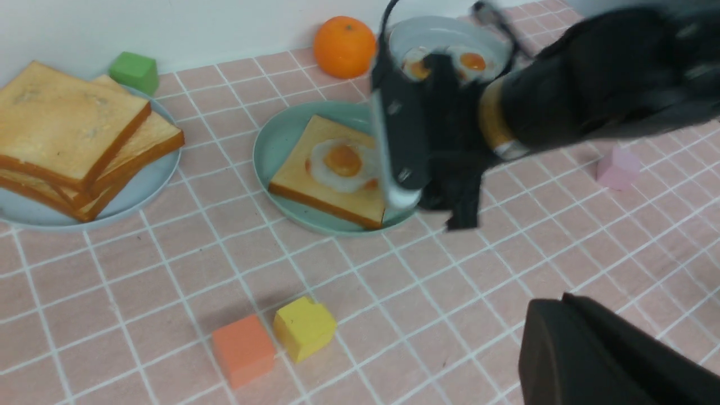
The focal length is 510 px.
Measure the width of the orange block at pixel <243, 349> from the image. In inches, please. Just the number. -> 1.6
Report the depth value at the top slice. In inches, please. Just the number. -> 18.0
Work out which of the orange block at pixel <243, 349> and the pink block at pixel <619, 165> is closer to the camera. -> orange block
